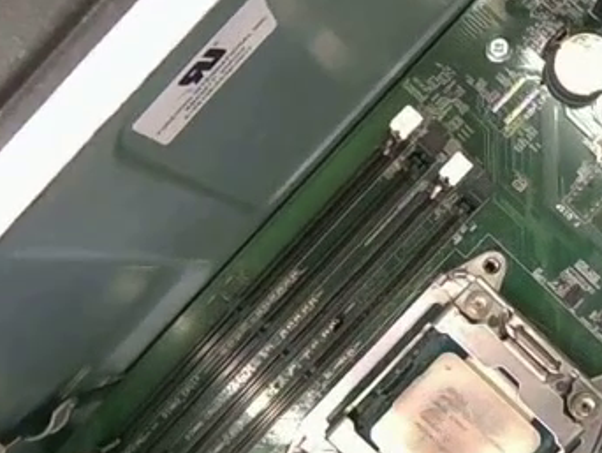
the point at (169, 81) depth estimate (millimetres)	116
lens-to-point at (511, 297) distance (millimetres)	218
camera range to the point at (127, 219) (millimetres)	144
